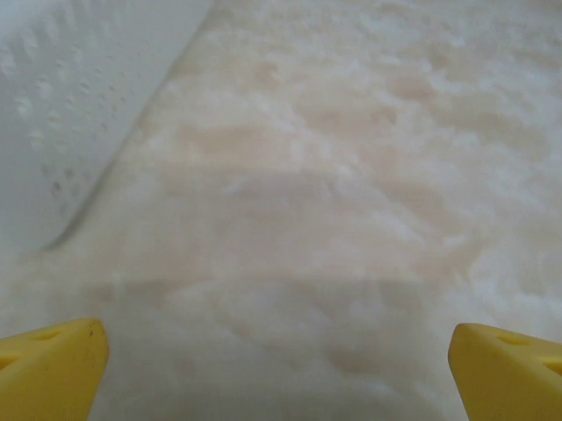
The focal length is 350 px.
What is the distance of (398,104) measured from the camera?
9.54 inches

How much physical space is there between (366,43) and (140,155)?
21.7cm

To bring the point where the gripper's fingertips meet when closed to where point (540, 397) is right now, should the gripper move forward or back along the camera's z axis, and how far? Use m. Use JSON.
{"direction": "back", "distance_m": 0.030}

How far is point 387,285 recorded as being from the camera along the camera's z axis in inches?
6.11

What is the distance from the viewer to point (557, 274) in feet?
0.530

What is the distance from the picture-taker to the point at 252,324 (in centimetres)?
14.2

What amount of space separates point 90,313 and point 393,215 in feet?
0.490

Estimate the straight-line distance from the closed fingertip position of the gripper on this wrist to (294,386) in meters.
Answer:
0.046

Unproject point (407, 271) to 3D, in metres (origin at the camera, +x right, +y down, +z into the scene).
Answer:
(0.061, 0.027, 0.160)

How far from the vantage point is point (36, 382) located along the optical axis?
69 millimetres

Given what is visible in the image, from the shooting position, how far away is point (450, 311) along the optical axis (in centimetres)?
14.9

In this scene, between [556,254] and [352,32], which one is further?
[352,32]

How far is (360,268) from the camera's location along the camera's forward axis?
0.525ft

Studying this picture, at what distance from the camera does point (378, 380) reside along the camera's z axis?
130 millimetres

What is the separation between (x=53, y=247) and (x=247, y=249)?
0.297 feet

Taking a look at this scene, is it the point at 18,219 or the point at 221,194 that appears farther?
the point at 221,194

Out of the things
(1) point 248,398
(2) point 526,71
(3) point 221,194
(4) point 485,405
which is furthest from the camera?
(2) point 526,71

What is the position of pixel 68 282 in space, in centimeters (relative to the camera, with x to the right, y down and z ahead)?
(-9.1, 3.0, 15.0)

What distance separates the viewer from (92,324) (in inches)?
3.49

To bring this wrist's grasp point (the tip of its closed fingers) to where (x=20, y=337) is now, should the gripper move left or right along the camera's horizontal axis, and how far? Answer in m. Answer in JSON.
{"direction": "left", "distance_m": 0.060}

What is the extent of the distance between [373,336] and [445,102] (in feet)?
0.615

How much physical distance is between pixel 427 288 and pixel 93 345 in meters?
0.133

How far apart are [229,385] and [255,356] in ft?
0.046

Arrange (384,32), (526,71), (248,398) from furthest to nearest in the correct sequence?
1. (384,32)
2. (526,71)
3. (248,398)

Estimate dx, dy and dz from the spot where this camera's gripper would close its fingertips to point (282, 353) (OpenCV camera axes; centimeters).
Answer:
(0.2, 2.1, 4.2)

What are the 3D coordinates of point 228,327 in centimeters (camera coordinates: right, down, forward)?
(-1.9, 4.7, 14.1)
